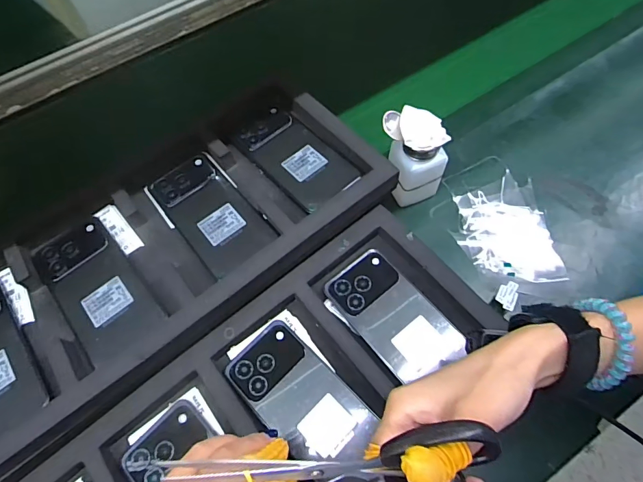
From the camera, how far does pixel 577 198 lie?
1.722ft

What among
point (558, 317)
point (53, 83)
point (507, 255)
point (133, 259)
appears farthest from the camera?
point (53, 83)

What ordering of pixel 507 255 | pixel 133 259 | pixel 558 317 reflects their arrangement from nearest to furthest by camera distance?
pixel 558 317, pixel 133 259, pixel 507 255

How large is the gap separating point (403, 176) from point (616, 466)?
108.8 centimetres

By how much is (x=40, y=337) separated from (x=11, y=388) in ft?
0.155

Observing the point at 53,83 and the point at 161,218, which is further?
the point at 53,83

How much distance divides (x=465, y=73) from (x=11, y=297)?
647 millimetres

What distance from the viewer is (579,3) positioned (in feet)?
2.306

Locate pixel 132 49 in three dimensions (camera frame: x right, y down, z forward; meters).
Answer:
(-0.322, -0.326, 0.699)

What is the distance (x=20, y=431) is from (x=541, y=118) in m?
0.680

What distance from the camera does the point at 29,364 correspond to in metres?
0.370

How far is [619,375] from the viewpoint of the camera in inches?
10.31

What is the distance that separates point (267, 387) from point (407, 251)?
194 mm

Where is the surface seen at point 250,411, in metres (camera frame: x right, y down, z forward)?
(-0.065, 0.156, 0.376)

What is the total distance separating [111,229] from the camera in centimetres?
44.6

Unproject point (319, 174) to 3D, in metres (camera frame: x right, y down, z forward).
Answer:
(-0.002, -0.072, 0.447)

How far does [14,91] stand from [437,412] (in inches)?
31.29

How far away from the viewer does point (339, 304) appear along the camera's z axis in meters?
0.418

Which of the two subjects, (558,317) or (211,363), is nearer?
(558,317)

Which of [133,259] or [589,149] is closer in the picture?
[133,259]

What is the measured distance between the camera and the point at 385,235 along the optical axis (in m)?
0.444

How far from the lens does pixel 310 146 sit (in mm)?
466

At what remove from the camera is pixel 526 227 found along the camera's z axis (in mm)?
494
